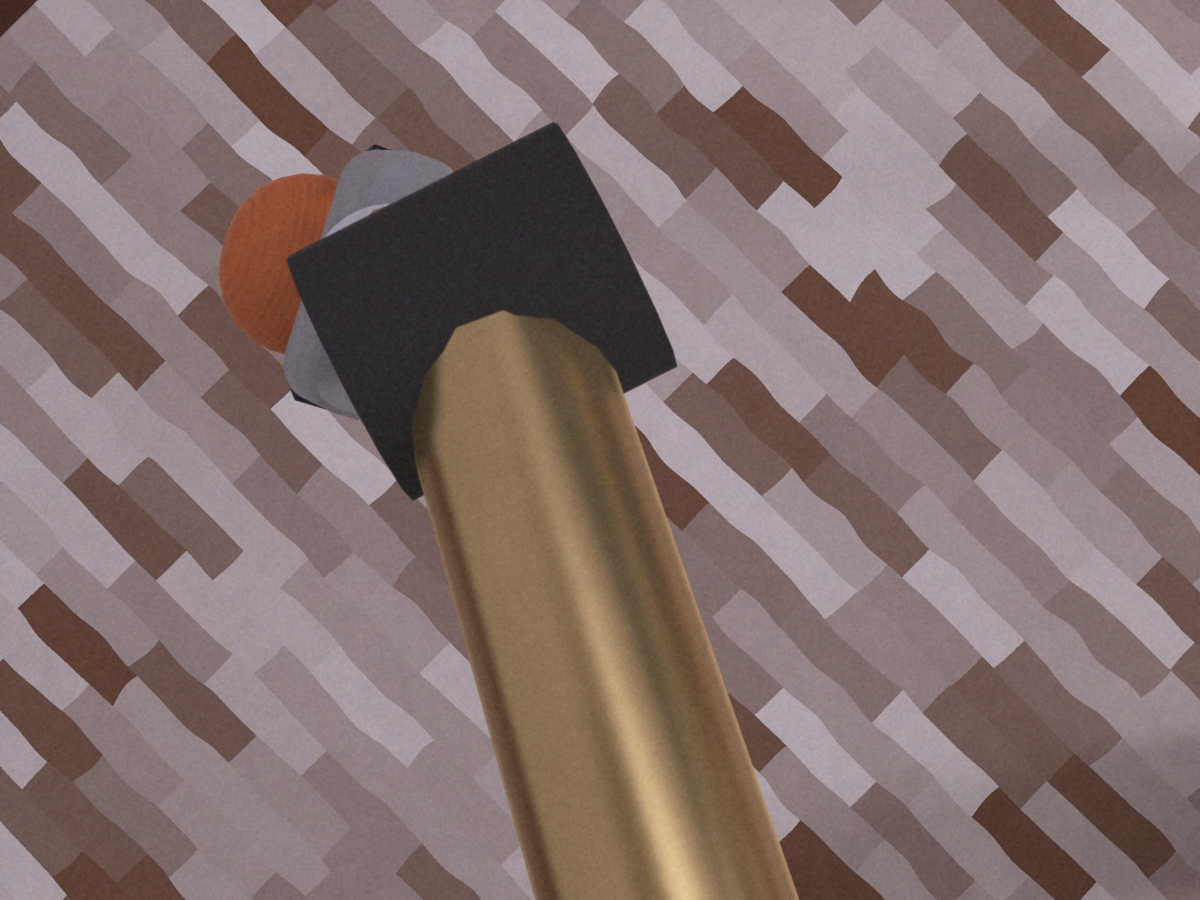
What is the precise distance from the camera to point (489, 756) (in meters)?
1.066

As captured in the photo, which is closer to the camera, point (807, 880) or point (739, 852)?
point (739, 852)

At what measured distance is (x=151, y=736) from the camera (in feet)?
3.499

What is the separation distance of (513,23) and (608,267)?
47.5cm

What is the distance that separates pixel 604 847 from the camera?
0.539m

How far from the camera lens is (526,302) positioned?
2.065ft

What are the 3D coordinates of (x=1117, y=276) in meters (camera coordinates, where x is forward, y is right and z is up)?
(1.072, 0.249, 0.084)

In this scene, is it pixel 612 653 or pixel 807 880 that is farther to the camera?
pixel 807 880

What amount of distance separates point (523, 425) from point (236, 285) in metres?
0.266

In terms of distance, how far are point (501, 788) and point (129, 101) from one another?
1.236 feet

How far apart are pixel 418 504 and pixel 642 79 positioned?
232 mm

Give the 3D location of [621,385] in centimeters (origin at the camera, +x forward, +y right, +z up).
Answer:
(66.0, 0.6, 1.9)

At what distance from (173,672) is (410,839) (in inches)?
5.47

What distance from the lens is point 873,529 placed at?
106.9 centimetres

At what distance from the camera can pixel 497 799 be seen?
1065 millimetres

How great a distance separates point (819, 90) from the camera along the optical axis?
1.076 m

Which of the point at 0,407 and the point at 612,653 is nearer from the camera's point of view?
the point at 612,653

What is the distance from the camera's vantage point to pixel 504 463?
60.2 cm

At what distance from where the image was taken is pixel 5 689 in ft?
3.502

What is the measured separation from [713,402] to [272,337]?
28.8 centimetres

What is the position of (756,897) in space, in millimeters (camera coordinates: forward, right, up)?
(534, 38, -107)
